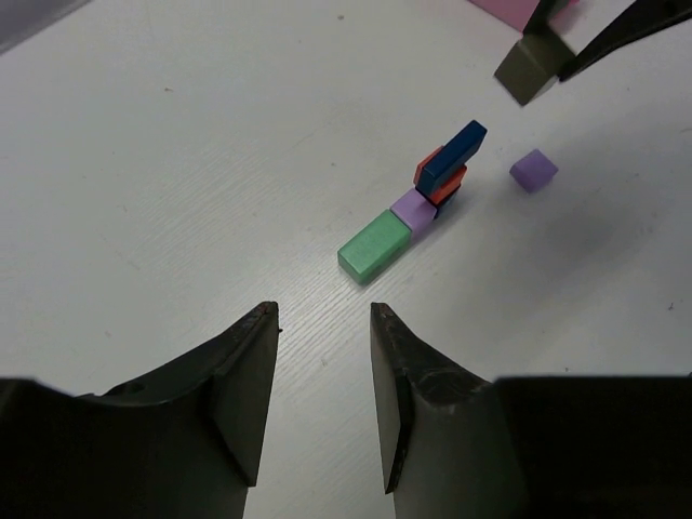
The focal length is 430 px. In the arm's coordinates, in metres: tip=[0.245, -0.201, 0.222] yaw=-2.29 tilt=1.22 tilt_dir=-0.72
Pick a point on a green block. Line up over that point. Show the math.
Green block: pixel (371, 251)
Spot straight below the gripper: (332, 369)
Error right in the picture ≈ 0.032 m
Error up in the picture ≈ 0.093 m
Picture right, in the arm's axes = (cos(yaw), sin(yaw)) = (cos(-2.29), sin(-2.29)) = (-0.659, -0.752)
Picture up, in the arm's axes = (-sin(yaw), cos(yaw)) = (0.752, -0.659)
Move = error right * picture right + error up * picture up = 0.032 * (-0.659, -0.752) + 0.093 * (0.752, -0.659) = (0.049, -0.085) m
New position = tip + move = (0.245, -0.201) + (0.049, -0.085) = (0.294, -0.286) m
Distance to move = sqrt(0.049^2 + (-0.085)^2) = 0.098 m
Already lined up (within 0.02 m)? 0.098 >= 0.02, so no
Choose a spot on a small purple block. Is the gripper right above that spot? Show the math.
Small purple block: pixel (412, 208)
Spot straight below the gripper: (332, 369)
Error right in the picture ≈ 0.068 m
Error up in the picture ≈ 0.132 m
Picture right, in the arm's axes = (cos(yaw), sin(yaw)) = (cos(-2.29), sin(-2.29)) = (-0.659, -0.752)
Picture up, in the arm's axes = (-sin(yaw), cos(yaw)) = (0.752, -0.659)
Move = error right * picture right + error up * picture up = 0.068 * (-0.659, -0.752) + 0.132 * (0.752, -0.659) = (0.054, -0.138) m
New position = tip + move = (0.245, -0.201) + (0.054, -0.138) = (0.299, -0.339) m
Distance to move = sqrt(0.054^2 + (-0.138)^2) = 0.148 m
Lined up (within 0.02 m)? 0.148 >= 0.02, so no
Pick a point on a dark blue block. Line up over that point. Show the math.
Dark blue block: pixel (465, 145)
Spot straight below the gripper: (332, 369)
Error right in the picture ≈ 0.100 m
Error up in the picture ≈ 0.155 m
Picture right, in the arm's axes = (cos(yaw), sin(yaw)) = (cos(-2.29), sin(-2.29)) = (-0.659, -0.752)
Picture up, in the arm's axes = (-sin(yaw), cos(yaw)) = (0.752, -0.659)
Move = error right * picture right + error up * picture up = 0.100 * (-0.659, -0.752) + 0.155 * (0.752, -0.659) = (0.051, -0.177) m
New position = tip + move = (0.245, -0.201) + (0.051, -0.177) = (0.296, -0.378) m
Distance to move = sqrt(0.051^2 + (-0.177)^2) = 0.184 m
Already lined up (within 0.02 m)? 0.184 >= 0.02, so no
